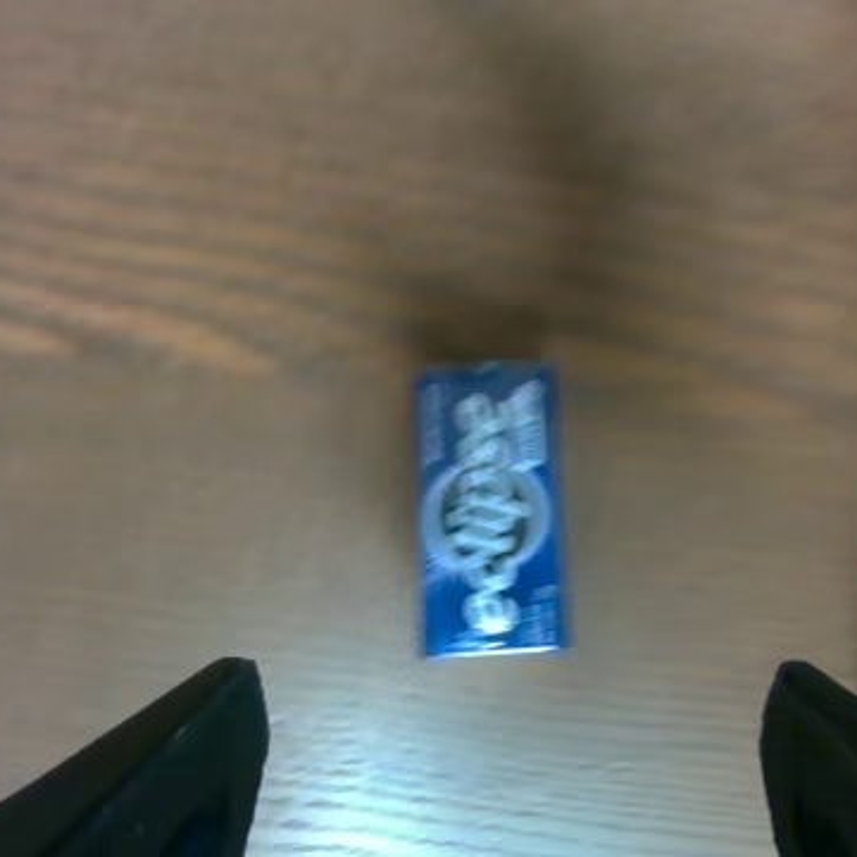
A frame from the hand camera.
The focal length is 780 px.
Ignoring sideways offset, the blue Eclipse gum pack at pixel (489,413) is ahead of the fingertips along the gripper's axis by 11.8 centimetres.
